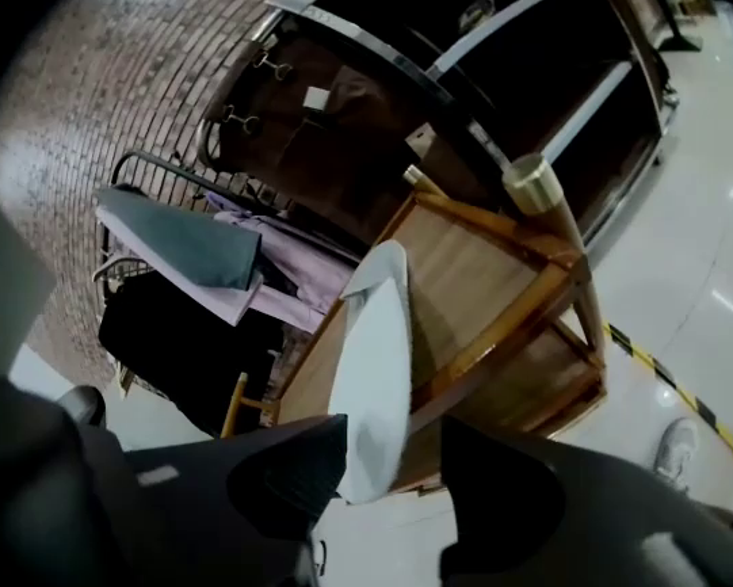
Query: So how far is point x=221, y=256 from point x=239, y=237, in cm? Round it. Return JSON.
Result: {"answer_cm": 5}
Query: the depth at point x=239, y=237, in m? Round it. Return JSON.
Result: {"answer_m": 0.36}
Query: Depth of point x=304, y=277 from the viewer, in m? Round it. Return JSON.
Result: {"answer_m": 0.49}
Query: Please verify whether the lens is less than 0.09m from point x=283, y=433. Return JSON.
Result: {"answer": true}
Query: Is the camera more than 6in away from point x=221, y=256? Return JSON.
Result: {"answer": true}
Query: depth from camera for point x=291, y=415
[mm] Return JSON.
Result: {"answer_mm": 391}
